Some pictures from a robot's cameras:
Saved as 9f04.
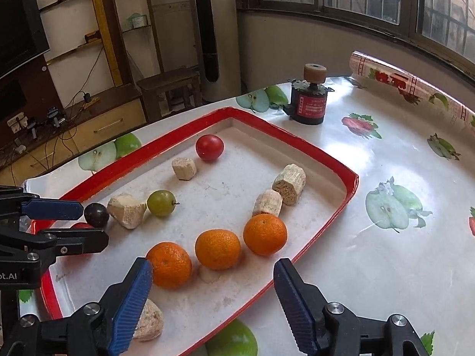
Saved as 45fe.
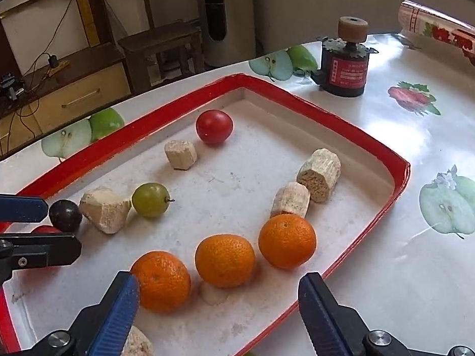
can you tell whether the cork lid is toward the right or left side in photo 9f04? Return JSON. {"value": "right"}
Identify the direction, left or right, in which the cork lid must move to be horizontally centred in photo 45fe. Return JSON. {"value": "left"}
